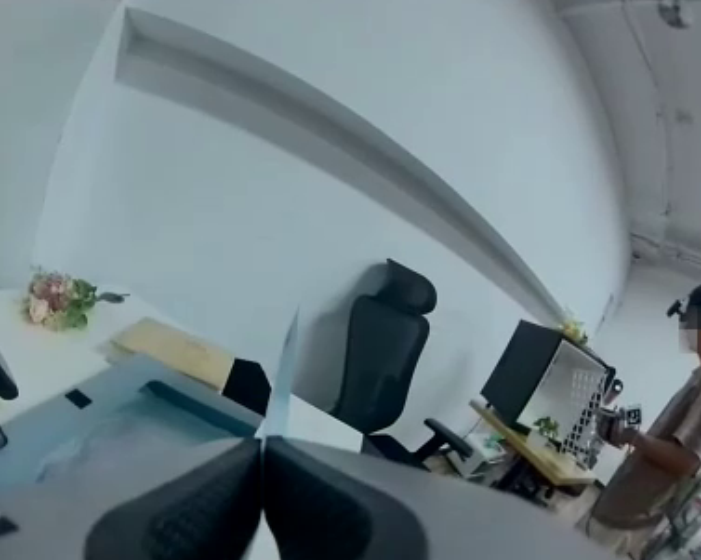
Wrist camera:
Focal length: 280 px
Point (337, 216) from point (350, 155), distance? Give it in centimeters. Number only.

21.6

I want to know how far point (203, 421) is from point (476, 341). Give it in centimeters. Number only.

175.4

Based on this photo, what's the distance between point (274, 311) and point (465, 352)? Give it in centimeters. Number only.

130.4

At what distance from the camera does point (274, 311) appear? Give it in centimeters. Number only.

97.0

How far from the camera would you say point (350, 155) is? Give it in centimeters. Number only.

94.5

